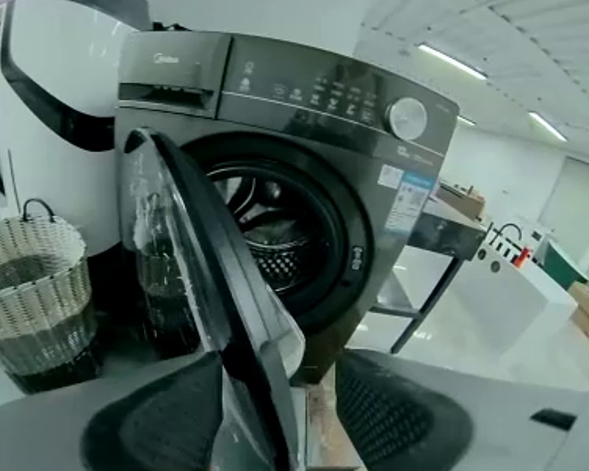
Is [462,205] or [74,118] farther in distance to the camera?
[462,205]

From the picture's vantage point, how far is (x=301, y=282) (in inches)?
22.90

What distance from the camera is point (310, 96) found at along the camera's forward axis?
33.5 centimetres

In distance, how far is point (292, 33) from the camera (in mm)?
1440

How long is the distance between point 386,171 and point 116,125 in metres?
0.507

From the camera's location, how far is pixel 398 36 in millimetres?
3391

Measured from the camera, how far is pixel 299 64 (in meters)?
0.314

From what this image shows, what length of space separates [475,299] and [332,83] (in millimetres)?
2417

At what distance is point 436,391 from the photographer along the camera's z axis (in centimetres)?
5.4

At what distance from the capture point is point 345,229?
0.454 meters

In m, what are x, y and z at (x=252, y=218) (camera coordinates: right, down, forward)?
(-0.168, -0.071, 0.948)

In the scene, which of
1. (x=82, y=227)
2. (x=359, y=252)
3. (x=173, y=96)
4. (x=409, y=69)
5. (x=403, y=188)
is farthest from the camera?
(x=409, y=69)

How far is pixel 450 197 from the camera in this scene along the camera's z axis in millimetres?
4462

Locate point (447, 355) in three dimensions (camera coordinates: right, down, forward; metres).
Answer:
(1.133, 0.879, 1.483)

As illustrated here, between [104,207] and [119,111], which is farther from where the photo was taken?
[104,207]

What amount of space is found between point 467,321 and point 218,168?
2383 millimetres

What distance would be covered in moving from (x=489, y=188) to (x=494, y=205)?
1.278 ft

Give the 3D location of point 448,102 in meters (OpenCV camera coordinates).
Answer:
(0.273, -0.233, 0.349)

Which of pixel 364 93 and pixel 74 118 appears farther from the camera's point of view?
pixel 74 118

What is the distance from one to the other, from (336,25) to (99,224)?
2.003 meters

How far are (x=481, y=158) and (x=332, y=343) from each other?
5771 millimetres

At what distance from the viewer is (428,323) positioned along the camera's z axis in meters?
1.723

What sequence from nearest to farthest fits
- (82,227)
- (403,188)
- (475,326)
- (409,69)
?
1. (403,188)
2. (82,227)
3. (475,326)
4. (409,69)
